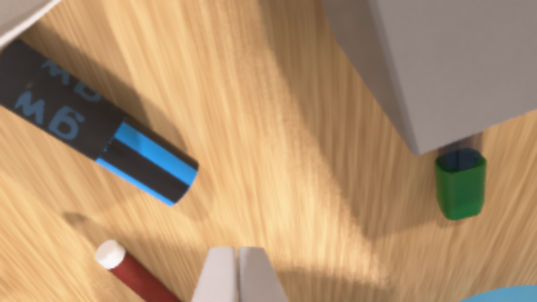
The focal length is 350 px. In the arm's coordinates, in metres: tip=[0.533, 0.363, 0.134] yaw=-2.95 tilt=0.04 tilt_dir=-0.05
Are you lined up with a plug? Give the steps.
Plug: at (460, 177)
Spot straight below the gripper: (236, 151)
Error right in the picture: about 0.083 m
Error up in the picture: about -0.002 m
Picture right, in the arm's axes = (cos(yaw), sin(yaw)) = (cos(-2.95), sin(-2.95)) = (-0.982, -0.190)
Picture up, in the arm's axes = (-sin(yaw), cos(yaw)) = (0.190, -0.982)
Move = error right * picture right + error up * picture up = 0.083 * (-0.982, -0.190) + (-0.002) * (0.190, -0.982) = (-0.082, -0.014) m
Goal = tip + move = (0.533, 0.363) + (-0.082, -0.014) = (0.451, 0.349) m
Distance to move = sqrt((-0.082)^2 + (-0.014)^2) = 0.083 m
Lined up (within 0.02 m)? 0.083 >= 0.02, so no
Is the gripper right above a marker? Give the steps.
Marker: at (140, 281)
Spot straight below the gripper: (236, 151)
Error right in the picture: about -0.048 m
Error up in the picture: about -0.073 m
Picture right, in the arm's axes = (cos(yaw), sin(yaw)) = (cos(-2.95), sin(-2.95)) = (-0.982, -0.190)
Picture up, in the arm's axes = (-sin(yaw), cos(yaw)) = (0.190, -0.982)
Move = error right * picture right + error up * picture up = -0.048 * (-0.982, -0.190) + (-0.073) * (0.190, -0.982) = (0.033, 0.081) m
Goal = tip + move = (0.533, 0.363) + (0.033, 0.081) = (0.566, 0.444) m
Distance to move = sqrt(0.033^2 + 0.081^2) = 0.087 m
Lined up (within 0.02 m)? 0.087 >= 0.02, so no
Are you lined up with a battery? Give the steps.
Battery: at (88, 122)
Spot straight below the gripper: (236, 151)
Error right in the picture: about -0.047 m
Error up in the picture: about 0.023 m
Picture right, in the arm's axes = (cos(yaw), sin(yaw)) = (cos(-2.95), sin(-2.95)) = (-0.982, -0.190)
Picture up, in the arm's axes = (-sin(yaw), cos(yaw)) = (0.190, -0.982)
Move = error right * picture right + error up * picture up = -0.047 * (-0.982, -0.190) + 0.023 * (0.190, -0.982) = (0.051, -0.014) m
Goal = tip + move = (0.533, 0.363) + (0.051, -0.014) = (0.584, 0.349) m
Distance to move = sqrt(0.051^2 + (-0.014)^2) = 0.053 m
Lined up (within 0.02 m)? 0.053 >= 0.02, so no
